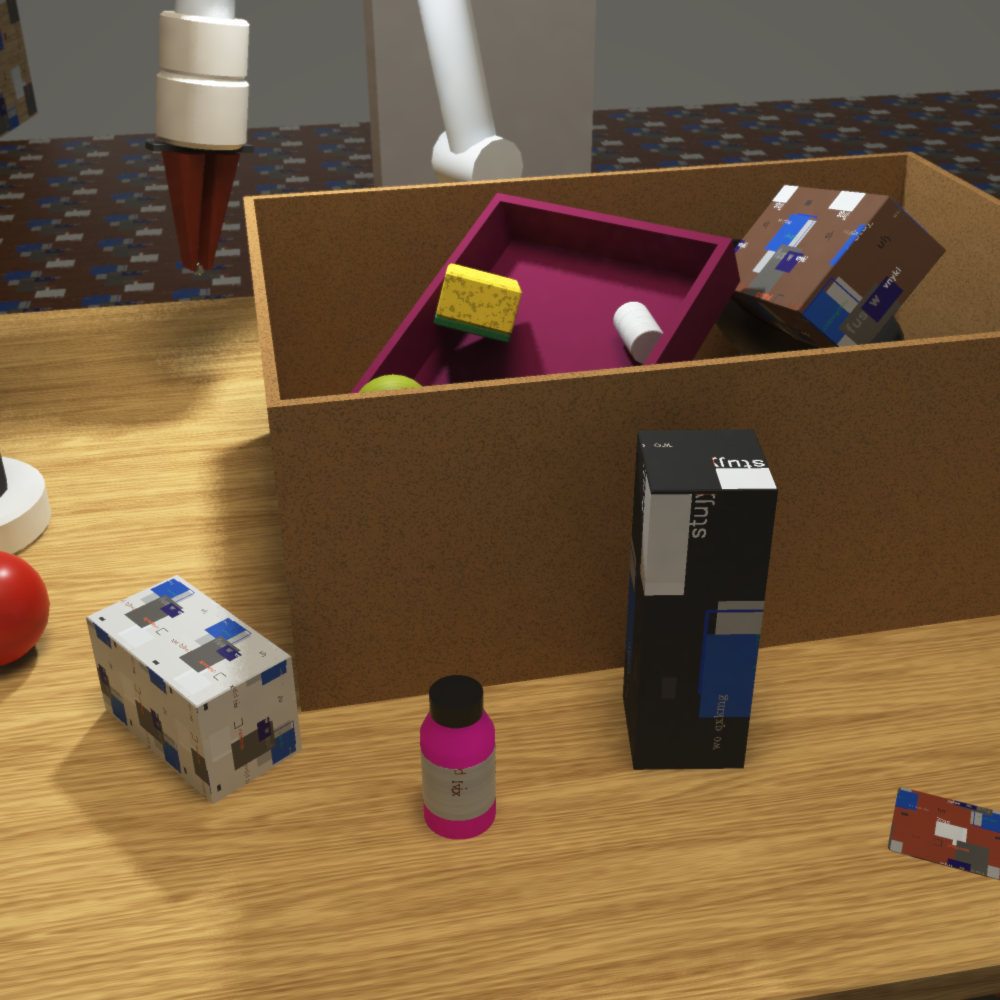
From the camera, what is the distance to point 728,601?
0.699 meters

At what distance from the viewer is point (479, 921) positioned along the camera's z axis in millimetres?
665

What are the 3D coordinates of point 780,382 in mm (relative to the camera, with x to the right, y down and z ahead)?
(171, -71, 762)

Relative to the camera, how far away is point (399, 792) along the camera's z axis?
74.9 centimetres

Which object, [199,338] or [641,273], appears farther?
[199,338]

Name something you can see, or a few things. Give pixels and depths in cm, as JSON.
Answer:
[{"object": "bottle", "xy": [458, 760], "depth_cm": 68.5}]

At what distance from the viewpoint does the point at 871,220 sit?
84.4 centimetres

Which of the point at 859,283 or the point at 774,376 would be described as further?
the point at 859,283

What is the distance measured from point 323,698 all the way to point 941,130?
16.274 feet

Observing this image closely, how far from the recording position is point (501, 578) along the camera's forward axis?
0.792 metres

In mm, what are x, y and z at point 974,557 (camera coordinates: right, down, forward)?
(328, 40, 866)

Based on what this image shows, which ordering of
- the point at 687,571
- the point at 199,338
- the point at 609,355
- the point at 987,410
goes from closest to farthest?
the point at 687,571 < the point at 987,410 < the point at 609,355 < the point at 199,338

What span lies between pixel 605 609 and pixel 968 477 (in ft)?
0.841

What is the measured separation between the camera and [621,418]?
75.1 cm

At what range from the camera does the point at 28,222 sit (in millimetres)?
4153

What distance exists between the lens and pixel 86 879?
0.692 metres

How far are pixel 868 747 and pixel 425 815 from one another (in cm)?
28.0

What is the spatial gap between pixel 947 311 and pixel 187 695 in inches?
29.16
